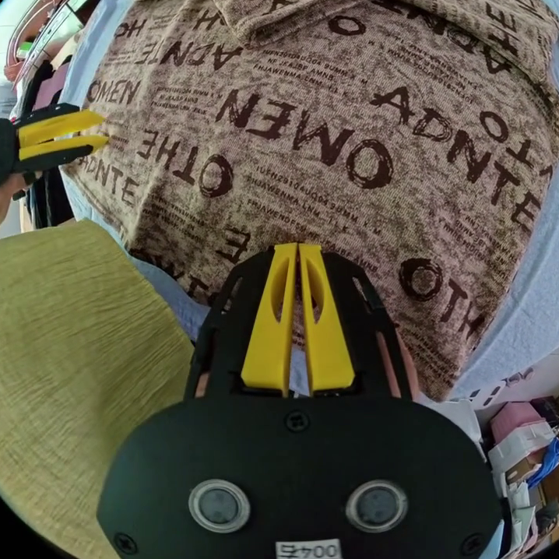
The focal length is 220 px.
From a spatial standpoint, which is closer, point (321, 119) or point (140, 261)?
point (321, 119)

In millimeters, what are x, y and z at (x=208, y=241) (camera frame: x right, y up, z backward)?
(-69, 35, -201)

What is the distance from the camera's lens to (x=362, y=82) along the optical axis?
0.114 metres

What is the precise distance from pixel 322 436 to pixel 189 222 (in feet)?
0.672

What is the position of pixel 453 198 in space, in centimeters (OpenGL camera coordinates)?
(13.6, 6.0, -12.6)

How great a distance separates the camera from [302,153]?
149 millimetres

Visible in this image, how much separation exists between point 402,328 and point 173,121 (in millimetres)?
304

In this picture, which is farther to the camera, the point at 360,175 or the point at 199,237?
the point at 199,237

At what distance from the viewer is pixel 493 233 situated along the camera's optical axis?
0.398 ft

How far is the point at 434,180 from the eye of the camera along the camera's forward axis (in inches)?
4.92

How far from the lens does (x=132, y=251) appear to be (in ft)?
0.709

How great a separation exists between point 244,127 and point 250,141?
15 millimetres

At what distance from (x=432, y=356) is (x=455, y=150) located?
0.182 m

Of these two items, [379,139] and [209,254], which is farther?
[209,254]

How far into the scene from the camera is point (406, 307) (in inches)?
6.57

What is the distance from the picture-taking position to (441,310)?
0.149 m

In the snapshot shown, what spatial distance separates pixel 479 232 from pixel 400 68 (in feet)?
0.497

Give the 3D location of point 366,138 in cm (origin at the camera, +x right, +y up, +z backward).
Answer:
(6.4, 10.5, -13.1)

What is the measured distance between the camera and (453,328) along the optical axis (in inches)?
5.85

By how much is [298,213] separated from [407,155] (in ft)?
0.324

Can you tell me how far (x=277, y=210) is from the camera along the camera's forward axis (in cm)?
17.0
